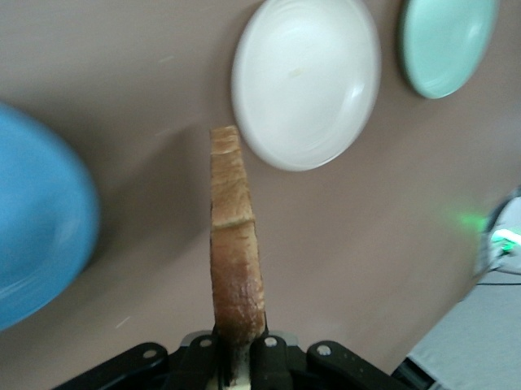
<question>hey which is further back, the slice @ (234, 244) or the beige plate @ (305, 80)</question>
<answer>The more distant is the beige plate.</answer>
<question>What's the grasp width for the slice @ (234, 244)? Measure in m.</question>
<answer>Roughly 0.018 metres.</answer>
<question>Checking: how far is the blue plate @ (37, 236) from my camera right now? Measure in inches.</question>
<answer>10.8 inches.</answer>
